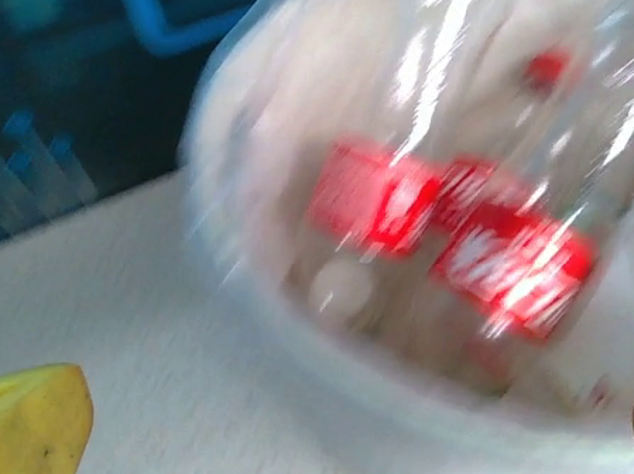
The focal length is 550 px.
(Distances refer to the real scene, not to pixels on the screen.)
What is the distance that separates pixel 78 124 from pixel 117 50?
0.276 ft

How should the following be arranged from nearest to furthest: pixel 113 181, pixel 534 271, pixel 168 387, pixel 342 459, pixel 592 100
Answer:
pixel 534 271
pixel 592 100
pixel 342 459
pixel 168 387
pixel 113 181

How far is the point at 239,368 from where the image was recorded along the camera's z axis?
48.0cm

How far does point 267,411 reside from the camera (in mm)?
457

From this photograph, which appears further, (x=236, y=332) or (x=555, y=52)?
(x=236, y=332)

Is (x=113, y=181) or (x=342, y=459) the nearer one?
(x=342, y=459)

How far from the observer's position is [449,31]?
1.045 feet

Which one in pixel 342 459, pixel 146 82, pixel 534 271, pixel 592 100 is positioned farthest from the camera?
pixel 146 82

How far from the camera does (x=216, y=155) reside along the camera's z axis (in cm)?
22.2

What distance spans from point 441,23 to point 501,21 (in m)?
0.035

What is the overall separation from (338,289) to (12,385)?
0.230 m

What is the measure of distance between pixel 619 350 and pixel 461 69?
0.195 metres

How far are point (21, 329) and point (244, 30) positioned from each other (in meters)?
0.389

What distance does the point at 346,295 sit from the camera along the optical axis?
12.06 inches

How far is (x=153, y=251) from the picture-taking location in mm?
553

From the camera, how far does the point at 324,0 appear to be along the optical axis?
0.282 metres

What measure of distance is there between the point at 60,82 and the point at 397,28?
313 mm

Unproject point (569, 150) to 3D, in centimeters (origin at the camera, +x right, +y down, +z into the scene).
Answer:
(13.9, -4.7, 29.0)

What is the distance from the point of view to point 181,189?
59.4cm

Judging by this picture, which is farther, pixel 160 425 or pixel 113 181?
pixel 113 181

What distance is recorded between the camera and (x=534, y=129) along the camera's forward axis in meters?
0.318

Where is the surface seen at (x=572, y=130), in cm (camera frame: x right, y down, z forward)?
(14.1, -5.9, 29.1)

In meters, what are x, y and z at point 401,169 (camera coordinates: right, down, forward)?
(0.040, -0.032, 0.259)
